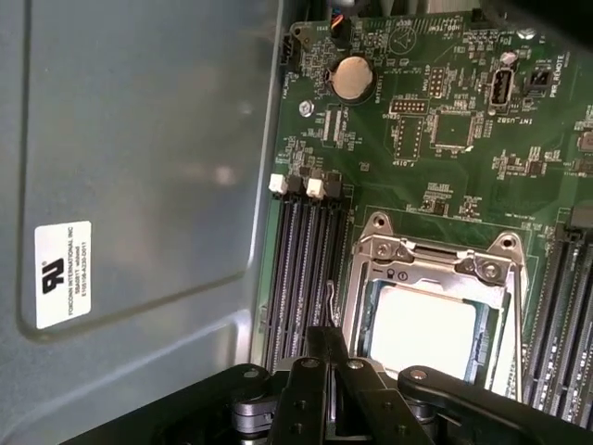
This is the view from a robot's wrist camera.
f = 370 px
- To push the green board at <460, 171> off the farther of the photo's left and right edges, which side of it do I poke, left or right?
- Right
- Which half of the photo, left or right, would you crop off to get rid of the part of the green board at <460, 171>?
- Right
- Which vertical rule-of-thirds line is the motherboard at <433, 130> farther from: right or left?
- Left
- Which direction, right or left, would a camera pan that heads away from the motherboard at <433, 130>?
- Left
